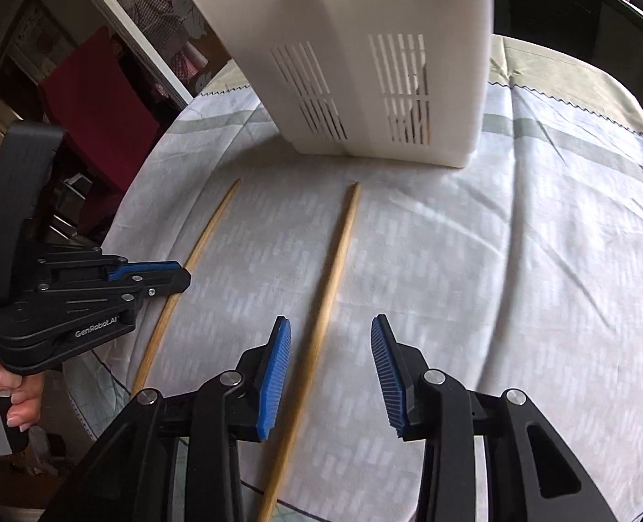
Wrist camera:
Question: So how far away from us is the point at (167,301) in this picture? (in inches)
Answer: 7.8 in

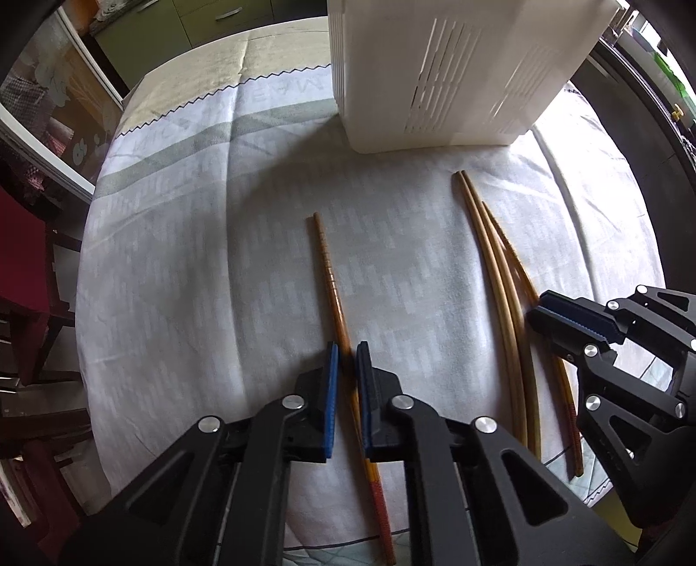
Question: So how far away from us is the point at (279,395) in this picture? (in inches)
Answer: 4.9 in

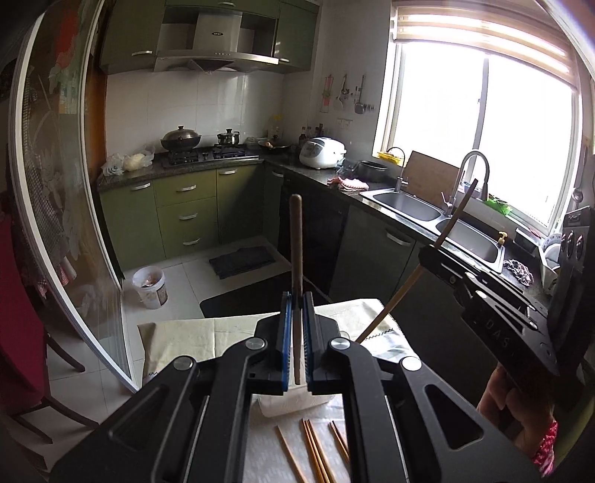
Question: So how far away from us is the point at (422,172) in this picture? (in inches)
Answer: 49.5 in

